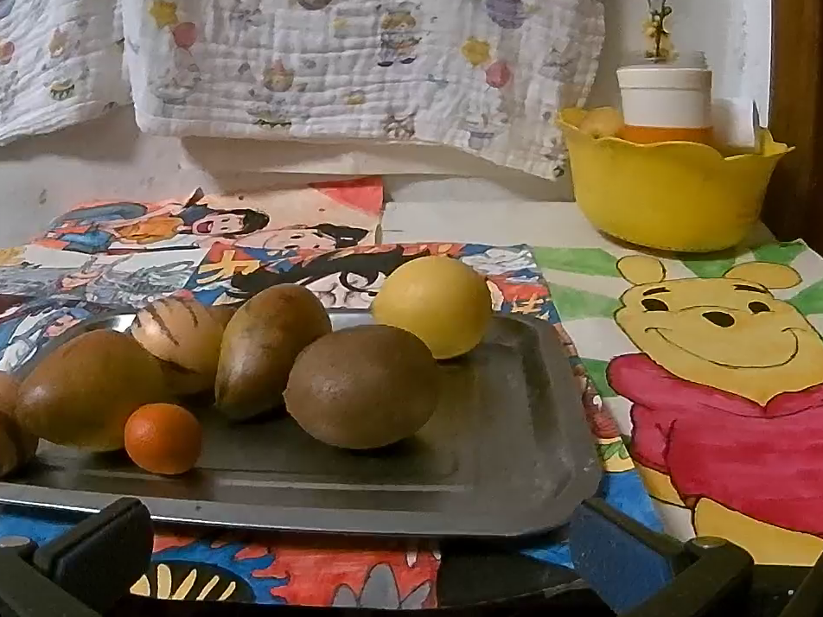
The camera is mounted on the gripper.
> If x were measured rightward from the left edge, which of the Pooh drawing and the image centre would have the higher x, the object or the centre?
The object
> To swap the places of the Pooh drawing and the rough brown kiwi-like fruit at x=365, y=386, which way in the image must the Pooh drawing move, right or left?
Left
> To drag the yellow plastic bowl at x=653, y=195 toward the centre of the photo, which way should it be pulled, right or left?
Left
